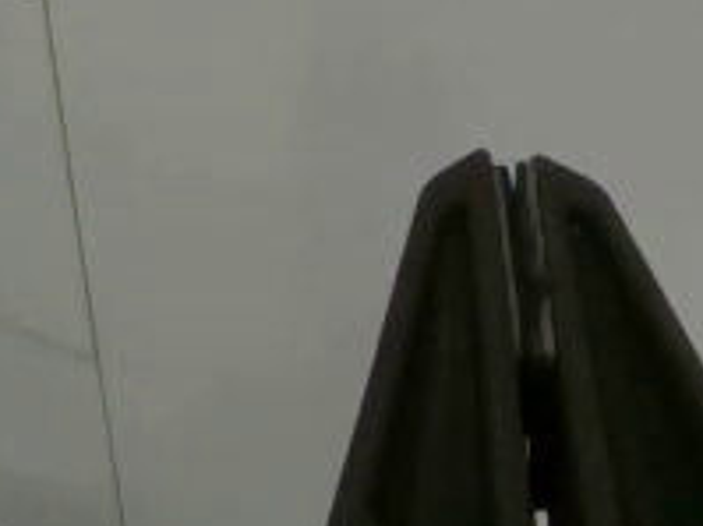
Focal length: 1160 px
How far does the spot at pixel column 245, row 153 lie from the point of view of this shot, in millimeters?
532
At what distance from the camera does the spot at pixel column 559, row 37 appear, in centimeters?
42.7
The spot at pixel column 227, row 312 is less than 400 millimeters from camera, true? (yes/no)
no
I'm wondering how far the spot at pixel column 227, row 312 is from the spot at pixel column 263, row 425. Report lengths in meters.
0.071
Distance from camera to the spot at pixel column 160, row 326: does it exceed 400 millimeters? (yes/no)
yes
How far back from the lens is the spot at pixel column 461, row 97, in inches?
18.2
